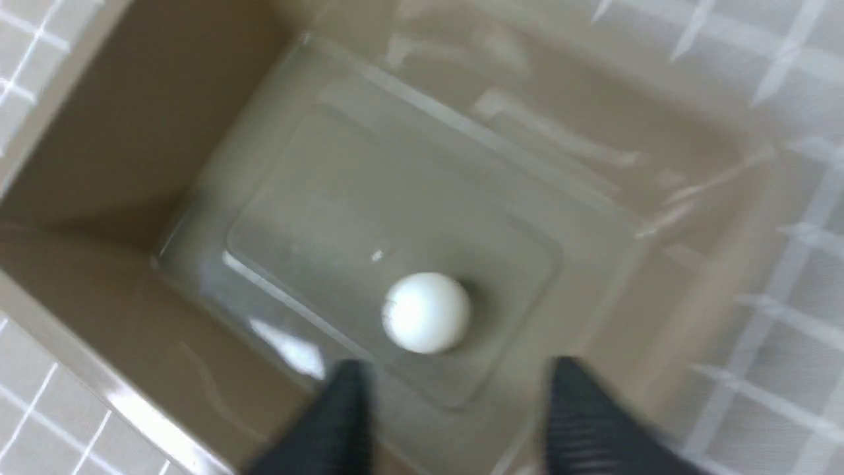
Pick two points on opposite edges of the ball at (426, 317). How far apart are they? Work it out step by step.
Real size ~ 4.2 cm
Opposite edges: (426, 272), (426, 353)
Size in pixels = 353 - 272 = 81 px
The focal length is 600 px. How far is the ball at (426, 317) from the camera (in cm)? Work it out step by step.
Distance = focal length * real size / size in pixels = 600 * 4.2 / 81 = 31.1 cm
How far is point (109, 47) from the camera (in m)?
0.294
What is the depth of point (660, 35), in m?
0.346
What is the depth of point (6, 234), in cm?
29.6
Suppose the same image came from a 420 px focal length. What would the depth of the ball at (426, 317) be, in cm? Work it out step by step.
Distance = focal length * real size / size in pixels = 420 * 4.2 / 81 = 21.8 cm
